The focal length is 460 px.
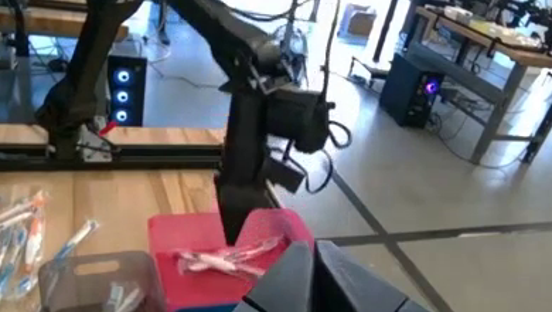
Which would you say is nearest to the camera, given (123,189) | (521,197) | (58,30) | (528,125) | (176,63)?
(123,189)

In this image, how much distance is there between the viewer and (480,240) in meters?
2.49

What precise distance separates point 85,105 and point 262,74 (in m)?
0.40

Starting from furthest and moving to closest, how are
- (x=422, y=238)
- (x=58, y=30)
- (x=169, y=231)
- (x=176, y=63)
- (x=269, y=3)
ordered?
(x=269, y=3) → (x=176, y=63) → (x=422, y=238) → (x=58, y=30) → (x=169, y=231)

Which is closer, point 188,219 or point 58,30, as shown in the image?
point 188,219

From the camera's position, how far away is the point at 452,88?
11.549 feet

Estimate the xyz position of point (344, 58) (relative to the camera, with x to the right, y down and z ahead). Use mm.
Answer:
(692, -971, 4716)

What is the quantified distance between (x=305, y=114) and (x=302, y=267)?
0.47 meters

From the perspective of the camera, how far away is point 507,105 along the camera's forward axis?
10.073 feet

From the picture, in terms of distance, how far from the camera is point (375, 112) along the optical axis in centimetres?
379.3

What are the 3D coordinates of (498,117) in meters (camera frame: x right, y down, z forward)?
(1.501, -0.260, 3.108)

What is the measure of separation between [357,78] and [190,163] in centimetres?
369.4

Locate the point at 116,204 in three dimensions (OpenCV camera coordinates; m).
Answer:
(-0.280, 0.086, 0.809)

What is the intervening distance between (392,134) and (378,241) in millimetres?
1369

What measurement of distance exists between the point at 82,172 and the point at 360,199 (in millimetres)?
1934

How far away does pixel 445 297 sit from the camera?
203.9cm

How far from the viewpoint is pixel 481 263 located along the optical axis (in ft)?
7.58

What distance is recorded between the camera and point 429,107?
11.608ft

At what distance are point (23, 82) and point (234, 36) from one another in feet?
8.10

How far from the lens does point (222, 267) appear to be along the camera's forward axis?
2.319 ft

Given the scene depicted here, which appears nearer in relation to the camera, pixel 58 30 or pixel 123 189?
pixel 123 189

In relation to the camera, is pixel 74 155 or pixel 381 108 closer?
pixel 74 155

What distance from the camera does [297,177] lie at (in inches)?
24.61
